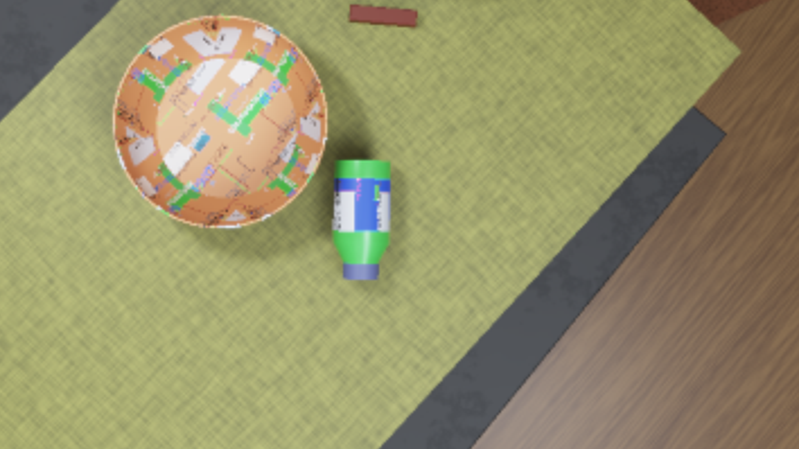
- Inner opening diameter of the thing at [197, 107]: 16.6 cm
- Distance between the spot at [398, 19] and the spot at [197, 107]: 18.7 cm
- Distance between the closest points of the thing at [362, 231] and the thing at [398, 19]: 11.8 cm
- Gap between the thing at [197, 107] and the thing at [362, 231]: 1.9 cm
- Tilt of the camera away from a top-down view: 4°
